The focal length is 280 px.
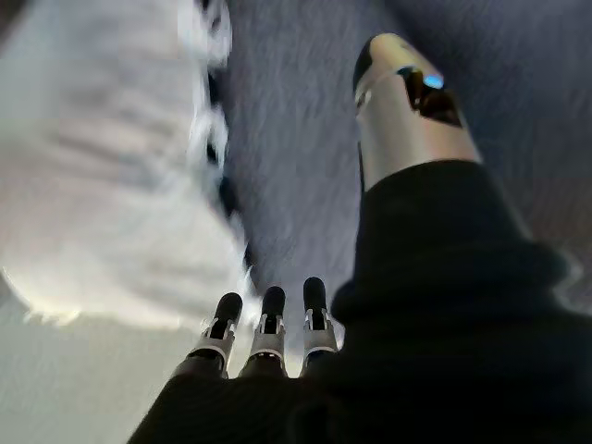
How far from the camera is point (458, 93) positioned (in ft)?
2.047

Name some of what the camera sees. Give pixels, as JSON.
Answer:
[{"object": "cushion", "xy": [103, 157]}]

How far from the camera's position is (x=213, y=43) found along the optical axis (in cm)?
24.5

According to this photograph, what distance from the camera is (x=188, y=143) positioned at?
0.220 meters
